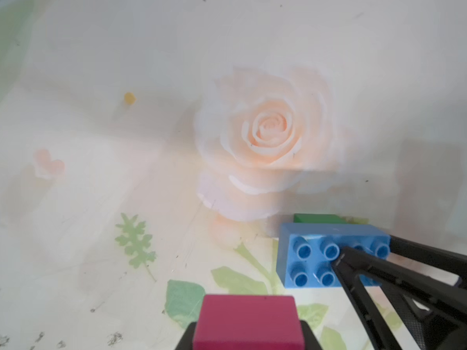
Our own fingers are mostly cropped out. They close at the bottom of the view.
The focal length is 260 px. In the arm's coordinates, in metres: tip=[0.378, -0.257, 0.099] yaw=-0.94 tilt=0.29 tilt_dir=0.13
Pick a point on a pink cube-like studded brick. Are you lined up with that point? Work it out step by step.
Pink cube-like studded brick: pixel (248, 343)
Going straight down, the gripper lands at: (250, 337)
Offset right in the picture ≈ -0.004 m
Offset up in the picture ≈ 0.014 m (measured in the arm's xy plane; from this camera angle, the point appears below the landing spot)
Picture right, in the arm's axes = (cos(yaw), sin(yaw)) = (cos(-0.94), sin(-0.94)) = (0.590, -0.808)
Picture up, in the arm's axes = (-sin(yaw), cos(yaw)) = (0.808, 0.590)
Move = offset right · picture right + offset up · picture up = -0.004 · (0.590, -0.808) + 0.014 · (0.808, 0.590) = (0.009, 0.011) m
New position = tip + move = (0.378, -0.257) + (0.009, 0.011) = (0.387, -0.246) m
Distance to move = √(0.009² + 0.011²) = 0.014 m
Lined up (within 0.02 m)? 0.014 < 0.02, so yes
